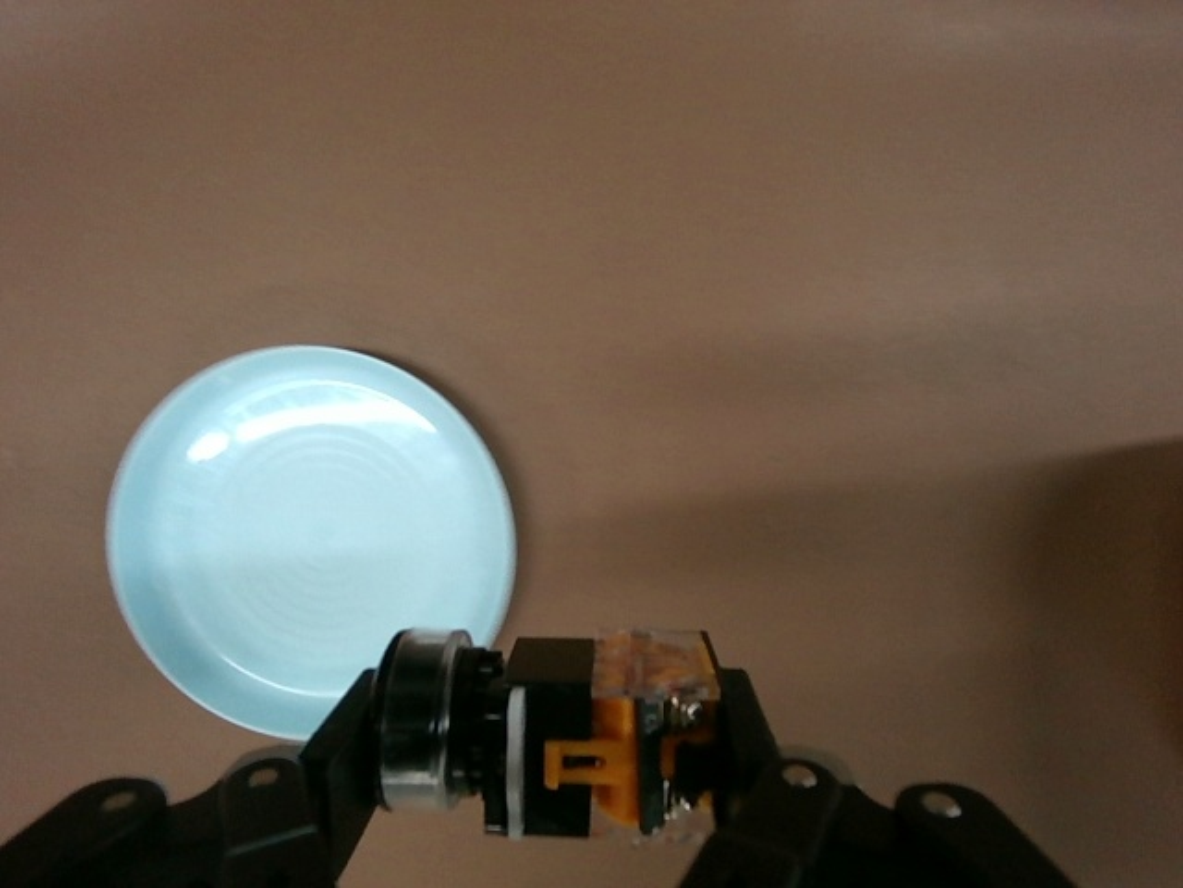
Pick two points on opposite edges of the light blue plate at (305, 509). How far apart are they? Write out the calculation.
Actual size ≈ 18.3 cm
Edges: (126, 620), (480, 439)
Size in the image = √((480 - 126)² + (620 - 439)²) = 398 px
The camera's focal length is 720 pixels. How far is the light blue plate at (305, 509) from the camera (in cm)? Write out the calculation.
Depth = focal length × actual size / size in the image = 720 × 18.3 / 398 = 33.1 cm
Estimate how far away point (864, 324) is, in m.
0.347
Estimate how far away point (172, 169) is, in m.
0.330
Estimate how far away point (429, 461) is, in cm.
33.9
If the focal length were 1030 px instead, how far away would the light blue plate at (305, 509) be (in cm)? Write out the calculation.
Depth = focal length × actual size / size in the image = 1030 × 18.3 / 398 = 47.4 cm
